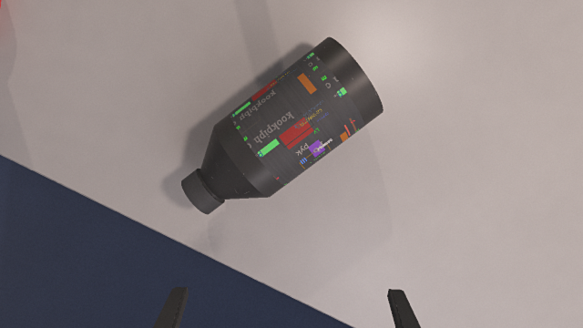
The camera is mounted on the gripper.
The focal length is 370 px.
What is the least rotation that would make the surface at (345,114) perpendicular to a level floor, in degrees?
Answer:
Approximately 70 deg
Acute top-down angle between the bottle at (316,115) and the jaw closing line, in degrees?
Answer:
Approximately 37 deg
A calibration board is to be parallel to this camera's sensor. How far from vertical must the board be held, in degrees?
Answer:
Approximately 75 deg
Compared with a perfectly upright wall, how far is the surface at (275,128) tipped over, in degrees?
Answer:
Approximately 74 deg
